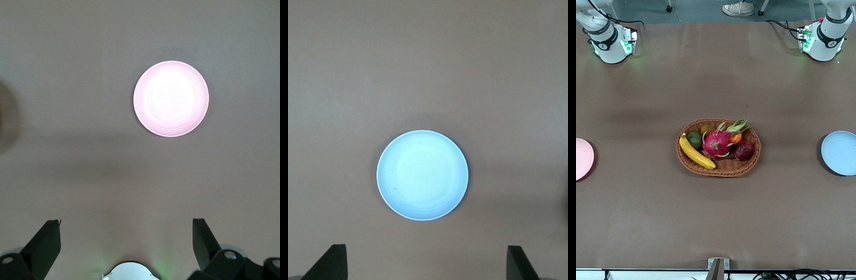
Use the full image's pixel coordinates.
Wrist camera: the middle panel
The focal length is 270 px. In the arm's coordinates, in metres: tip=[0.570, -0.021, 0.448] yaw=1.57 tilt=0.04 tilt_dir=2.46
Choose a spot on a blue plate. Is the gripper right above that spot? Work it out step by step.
Blue plate: pixel (422, 174)
Spot straight below the gripper: (434, 176)
Gap right in the picture: about -0.026 m
Gap up in the picture: about 0.005 m
Picture right, in the arm's axes = (cos(yaw), sin(yaw)) = (cos(1.57), sin(1.57)) = (0.001, 1.000)
Picture up, in the arm's axes = (-sin(yaw), cos(yaw)) = (-1.000, 0.001)
Move = gap right * picture right + gap up * picture up = -0.026 * (0.001, 1.000) + 0.005 * (-1.000, 0.001) = (-0.005, -0.026) m
New position = tip + move = (0.570, -0.021) + (-0.005, -0.026) = (0.565, -0.047) m
Length of the move = sqrt((-0.005)^2 + (-0.026)^2) = 0.026 m
Lined up (within 0.02 m)? 0.026 >= 0.02, so no
